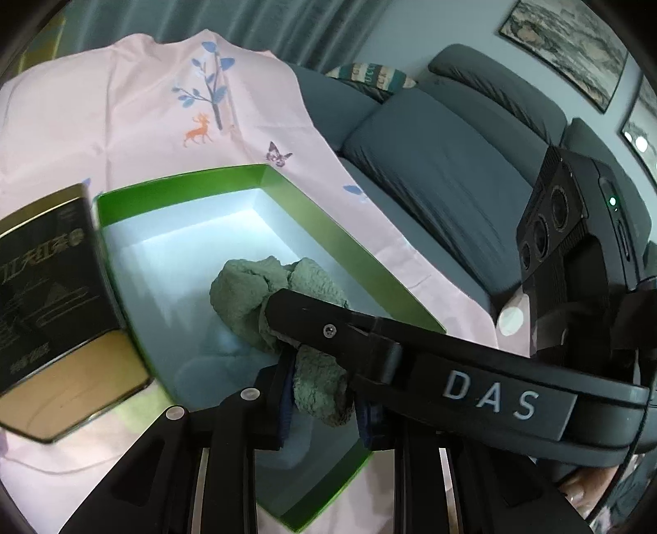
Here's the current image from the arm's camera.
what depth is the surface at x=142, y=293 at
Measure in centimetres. Roughly 18.4 centimetres.
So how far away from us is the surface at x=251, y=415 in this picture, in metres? Depth: 0.068 metres.
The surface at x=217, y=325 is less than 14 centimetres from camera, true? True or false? false
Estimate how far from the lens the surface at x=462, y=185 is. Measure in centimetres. Maybe 55.6 centimetres.
